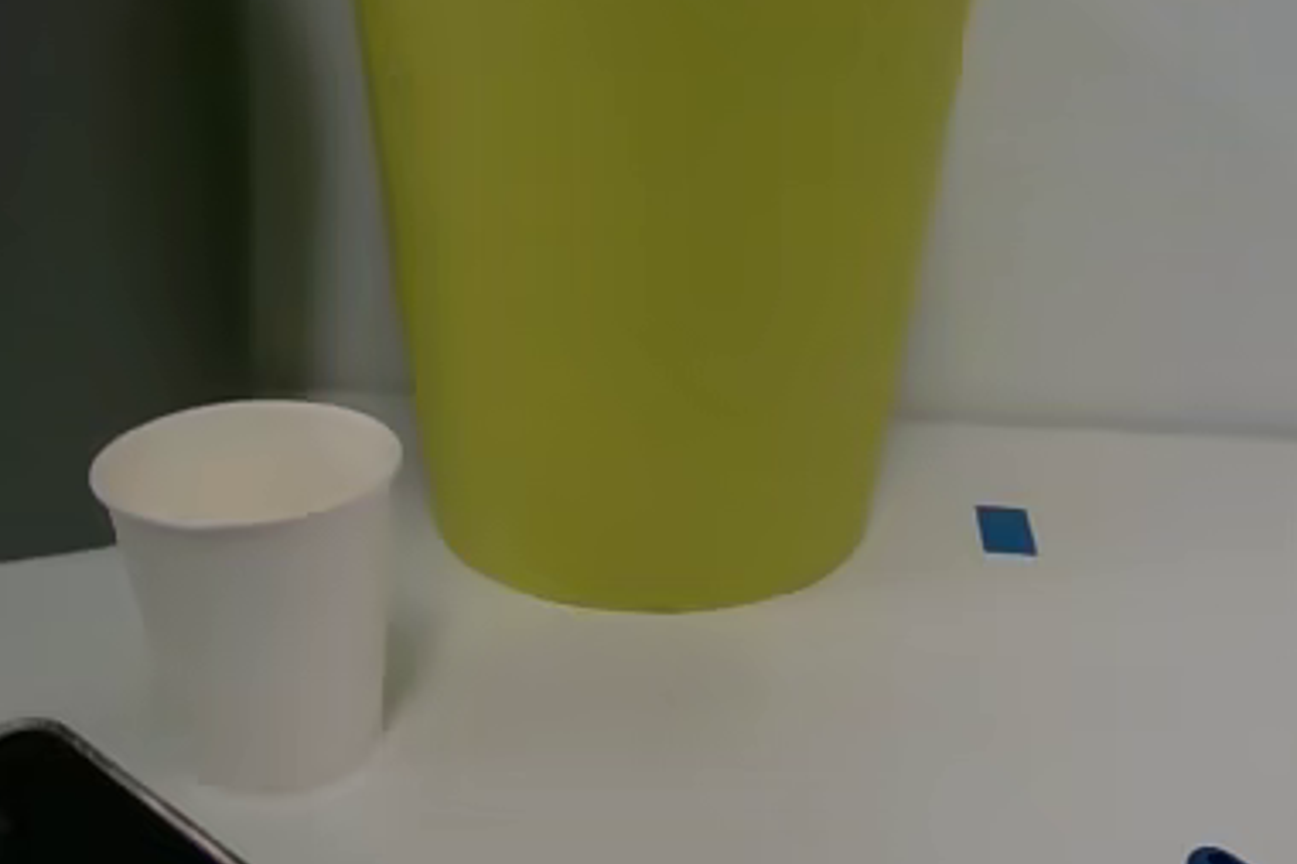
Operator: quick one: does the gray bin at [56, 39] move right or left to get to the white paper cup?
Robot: right
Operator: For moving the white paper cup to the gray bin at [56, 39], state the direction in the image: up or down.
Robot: up
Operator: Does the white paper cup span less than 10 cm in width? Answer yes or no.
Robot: yes
